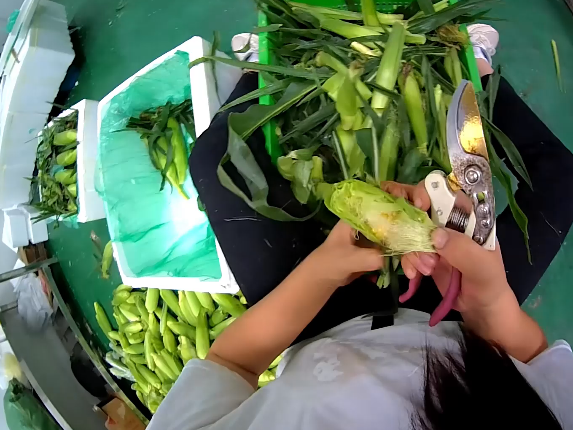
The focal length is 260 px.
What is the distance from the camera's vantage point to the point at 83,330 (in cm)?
157.9

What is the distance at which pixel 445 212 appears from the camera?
0.543 ft

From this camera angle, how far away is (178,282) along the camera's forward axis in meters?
0.58

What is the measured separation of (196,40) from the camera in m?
0.47

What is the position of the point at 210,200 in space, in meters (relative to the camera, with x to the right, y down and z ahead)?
(-0.117, -0.021, 0.388)

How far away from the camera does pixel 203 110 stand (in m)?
0.49

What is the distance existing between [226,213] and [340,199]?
0.23m

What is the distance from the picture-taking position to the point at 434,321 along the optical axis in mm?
202

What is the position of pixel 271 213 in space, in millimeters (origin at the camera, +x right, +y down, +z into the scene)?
(-20, -3, 359)

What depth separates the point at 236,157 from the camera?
1.186 ft

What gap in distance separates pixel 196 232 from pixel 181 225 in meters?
0.07

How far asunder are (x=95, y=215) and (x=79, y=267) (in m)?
1.07

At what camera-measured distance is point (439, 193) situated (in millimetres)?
163

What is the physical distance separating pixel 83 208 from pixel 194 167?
25.89 inches

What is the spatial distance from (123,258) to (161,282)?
0.678 ft

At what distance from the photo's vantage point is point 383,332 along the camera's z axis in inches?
11.78

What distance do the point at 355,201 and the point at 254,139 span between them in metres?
0.27

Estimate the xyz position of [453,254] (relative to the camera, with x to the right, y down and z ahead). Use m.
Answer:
(0.115, 0.028, 0.150)
